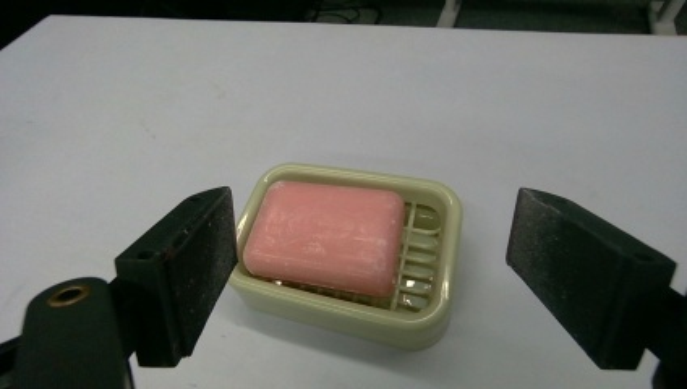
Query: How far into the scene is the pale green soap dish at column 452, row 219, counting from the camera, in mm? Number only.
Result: 182
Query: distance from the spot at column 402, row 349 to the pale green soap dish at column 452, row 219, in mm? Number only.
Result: 71
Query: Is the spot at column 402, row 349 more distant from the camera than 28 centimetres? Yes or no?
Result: No.
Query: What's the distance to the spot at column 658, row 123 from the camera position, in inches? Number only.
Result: 9
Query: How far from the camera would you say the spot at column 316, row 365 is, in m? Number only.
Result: 0.18
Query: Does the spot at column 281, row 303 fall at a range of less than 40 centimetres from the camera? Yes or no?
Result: Yes.
